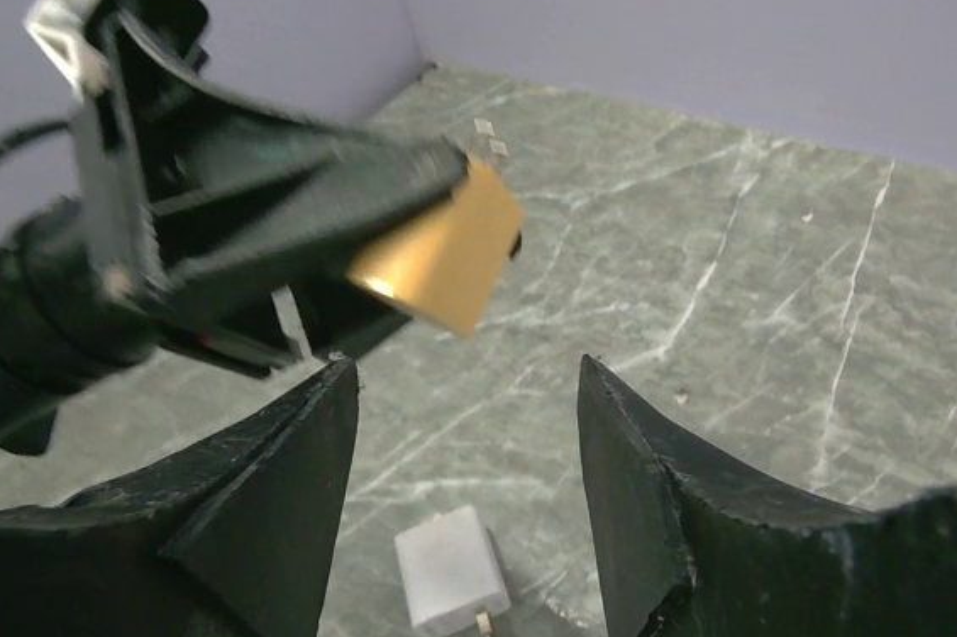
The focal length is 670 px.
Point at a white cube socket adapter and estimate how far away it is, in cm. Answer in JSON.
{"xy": [453, 581], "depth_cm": 37.1}
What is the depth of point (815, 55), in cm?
53.6
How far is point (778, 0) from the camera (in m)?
0.527
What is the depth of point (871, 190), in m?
0.529
